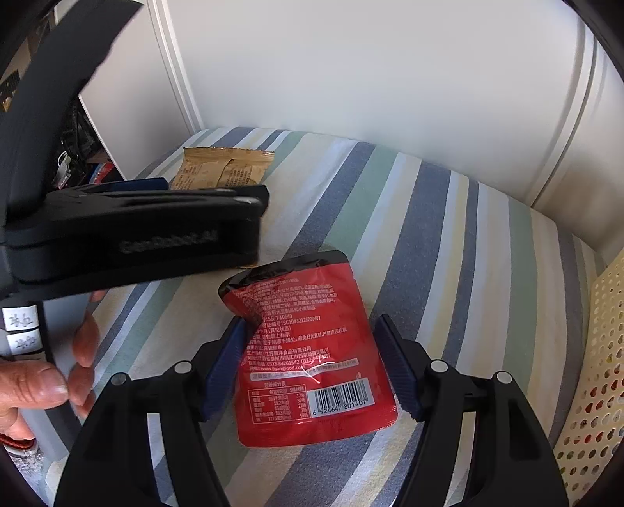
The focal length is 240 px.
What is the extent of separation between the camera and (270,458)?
9.0 centimetres

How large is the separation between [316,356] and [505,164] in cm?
23.0

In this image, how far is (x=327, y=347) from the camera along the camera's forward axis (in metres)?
0.100

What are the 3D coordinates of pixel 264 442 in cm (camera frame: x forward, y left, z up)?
(7.8, 2.1, -7.8)

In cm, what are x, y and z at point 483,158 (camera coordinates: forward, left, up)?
(16.9, -15.8, 9.2)

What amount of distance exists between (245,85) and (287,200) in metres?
0.157

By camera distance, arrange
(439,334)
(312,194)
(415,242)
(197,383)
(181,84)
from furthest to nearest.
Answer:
(181,84) > (312,194) > (415,242) > (439,334) > (197,383)

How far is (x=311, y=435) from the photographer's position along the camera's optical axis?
0.081 metres

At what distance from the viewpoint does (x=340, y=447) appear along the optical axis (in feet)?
0.304

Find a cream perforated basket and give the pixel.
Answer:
(601, 371)

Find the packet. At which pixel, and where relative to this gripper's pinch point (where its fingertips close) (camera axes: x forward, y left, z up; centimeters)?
(226, 168), offset (3.4, 6.6, 10.3)

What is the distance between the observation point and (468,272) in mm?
135

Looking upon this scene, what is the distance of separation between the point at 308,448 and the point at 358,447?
0.083ft

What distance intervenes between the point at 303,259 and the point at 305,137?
0.161 metres

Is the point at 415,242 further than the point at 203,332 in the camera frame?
Yes

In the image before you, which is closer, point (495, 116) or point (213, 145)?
point (495, 116)

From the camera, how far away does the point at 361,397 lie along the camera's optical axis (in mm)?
89

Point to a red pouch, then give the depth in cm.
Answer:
(312, 351), 9.8 cm

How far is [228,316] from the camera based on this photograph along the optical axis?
135mm

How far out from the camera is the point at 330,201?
0.575 ft
